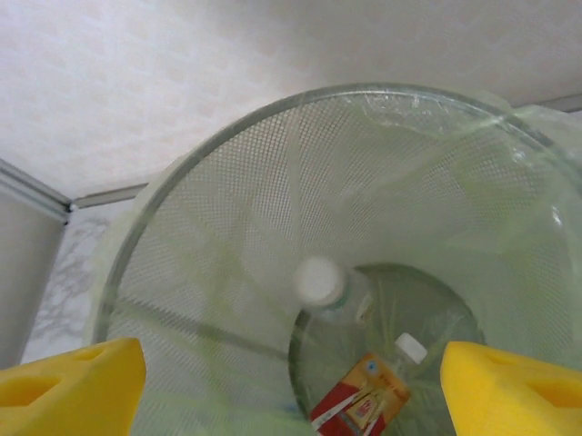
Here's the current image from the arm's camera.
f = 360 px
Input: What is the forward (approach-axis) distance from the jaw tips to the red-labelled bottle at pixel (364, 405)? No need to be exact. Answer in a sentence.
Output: For the fingertips to be even with the red-labelled bottle at pixel (364, 405), the arm must advance 0.17 metres.
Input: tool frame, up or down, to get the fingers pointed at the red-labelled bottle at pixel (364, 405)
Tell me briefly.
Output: You'd move down.
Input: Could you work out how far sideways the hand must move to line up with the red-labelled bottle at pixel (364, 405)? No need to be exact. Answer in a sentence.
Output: The left-right offset of the red-labelled bottle at pixel (364, 405) with respect to the end effector is 0.07 metres to the right.
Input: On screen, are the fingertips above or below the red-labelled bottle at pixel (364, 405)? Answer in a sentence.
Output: In the photo, the fingertips are above the red-labelled bottle at pixel (364, 405).
